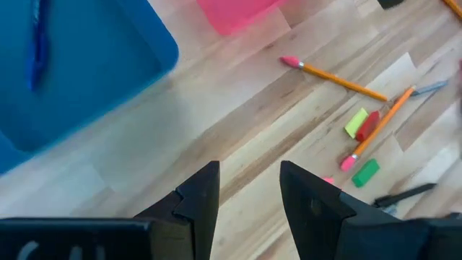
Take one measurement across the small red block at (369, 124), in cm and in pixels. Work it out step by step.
Physical size: about 5.2 cm
Endpoints: (358, 140), (378, 112)
Apparent size = sqrt((378 - 358)^2 + (140 - 112)^2) = 34 px
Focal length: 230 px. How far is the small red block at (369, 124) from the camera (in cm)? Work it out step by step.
Distance = focal length * physical size / apparent size = 230 * 5.2 / 34 = 35.2 cm
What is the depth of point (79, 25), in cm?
24.1
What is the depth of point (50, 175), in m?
0.24
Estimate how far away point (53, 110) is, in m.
0.24
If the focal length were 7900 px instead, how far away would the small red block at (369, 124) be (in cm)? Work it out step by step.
Distance = focal length * physical size / apparent size = 7900 * 5.2 / 34 = 1208.2 cm
